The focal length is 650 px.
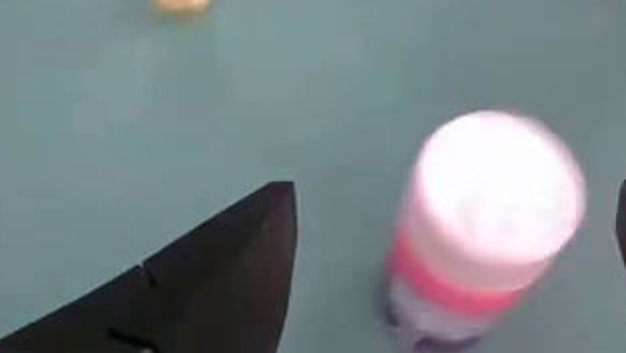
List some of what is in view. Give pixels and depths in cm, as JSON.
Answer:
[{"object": "white-capped bottle", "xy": [475, 230], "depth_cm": 13.7}]

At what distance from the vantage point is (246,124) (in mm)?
235

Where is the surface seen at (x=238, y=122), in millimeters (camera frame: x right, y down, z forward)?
(-25, -19, 235)

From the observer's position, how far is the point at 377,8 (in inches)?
10.41

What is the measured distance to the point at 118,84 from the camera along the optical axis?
24.2 centimetres

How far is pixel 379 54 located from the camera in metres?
0.253

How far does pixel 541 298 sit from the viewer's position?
0.207 metres

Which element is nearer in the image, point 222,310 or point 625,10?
point 222,310

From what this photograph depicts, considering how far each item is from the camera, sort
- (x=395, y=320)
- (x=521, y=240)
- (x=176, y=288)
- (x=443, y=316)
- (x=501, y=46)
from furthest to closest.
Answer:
(x=501, y=46), (x=395, y=320), (x=443, y=316), (x=521, y=240), (x=176, y=288)

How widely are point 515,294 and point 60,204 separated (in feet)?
0.471

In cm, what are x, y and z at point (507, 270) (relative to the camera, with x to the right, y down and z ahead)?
(4.2, 2.0, 13.8)

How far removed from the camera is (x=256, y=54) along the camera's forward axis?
0.820ft

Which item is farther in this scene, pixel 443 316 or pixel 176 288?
pixel 443 316

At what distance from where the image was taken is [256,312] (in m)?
0.088

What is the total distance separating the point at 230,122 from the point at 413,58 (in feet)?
0.248

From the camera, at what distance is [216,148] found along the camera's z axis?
0.755 ft

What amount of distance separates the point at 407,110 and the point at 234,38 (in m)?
0.072
